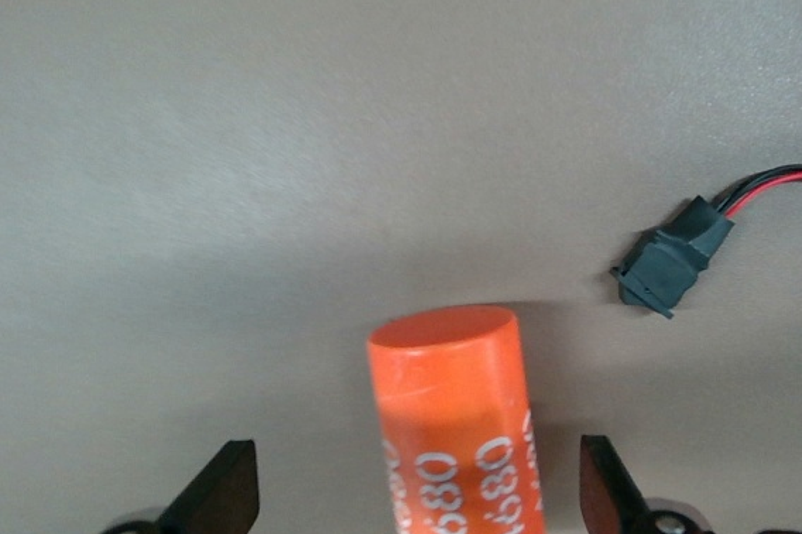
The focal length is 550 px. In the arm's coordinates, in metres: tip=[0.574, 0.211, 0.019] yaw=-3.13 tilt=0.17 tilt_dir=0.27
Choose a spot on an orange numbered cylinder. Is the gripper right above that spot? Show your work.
Orange numbered cylinder: pixel (446, 368)
Where the gripper would land: (421, 450)
Gap right in the image ≈ 0.009 m
Gap up in the image ≈ 0.029 m
Image right, in the arm's axes = (cos(yaw), sin(yaw)) = (cos(-3.13), sin(-3.13)) = (-1.000, -0.012)
Image up, in the arm's axes = (-sin(yaw), cos(yaw)) = (0.012, -1.000)
Move = gap right · image right + gap up · image up = 0.009 · (-1.000, -0.012) + 0.029 · (0.012, -1.000) = (-0.009, -0.029) m
Goal = tip + move = (0.574, 0.211) + (-0.009, -0.029) = (0.565, 0.182) m
Distance to move = √((-0.009)² + (-0.029)²) = 0.030 m
Lined up (within 0.02 m)? 0.030 ≥ 0.02, so no
